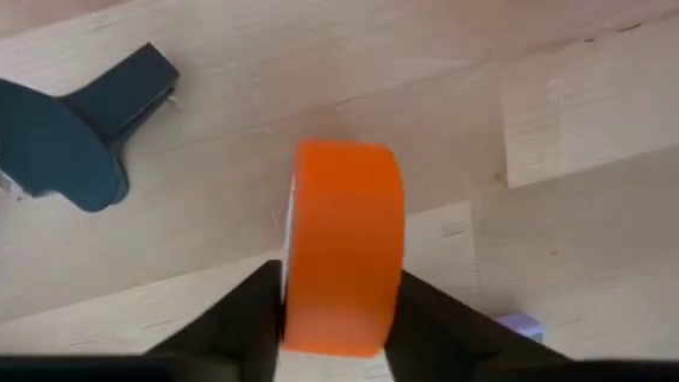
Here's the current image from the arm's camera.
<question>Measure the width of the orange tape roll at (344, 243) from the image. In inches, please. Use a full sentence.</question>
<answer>Measured across, the orange tape roll at (344, 243) comes to 1.0 inches.</answer>
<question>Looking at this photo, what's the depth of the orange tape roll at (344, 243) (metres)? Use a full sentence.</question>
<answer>The distance from the camera to the orange tape roll at (344, 243) is 0.080 metres.</answer>
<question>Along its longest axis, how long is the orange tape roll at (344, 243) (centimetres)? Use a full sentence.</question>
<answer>Judging from the image, the orange tape roll at (344, 243) is about 5.0 centimetres long.</answer>
